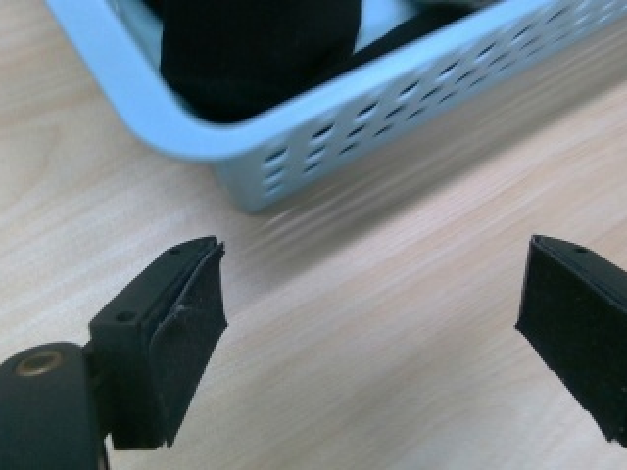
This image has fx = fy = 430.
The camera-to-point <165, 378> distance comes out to 7.1 cm.
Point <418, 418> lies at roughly 16.0 cm from the camera.
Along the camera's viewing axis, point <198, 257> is 8.9 cm out.
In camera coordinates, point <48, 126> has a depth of 16.7 cm.
